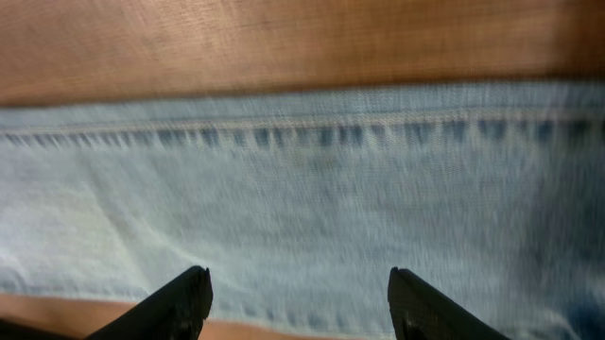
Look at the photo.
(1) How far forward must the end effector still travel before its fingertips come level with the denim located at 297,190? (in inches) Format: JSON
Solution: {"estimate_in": 2.2}
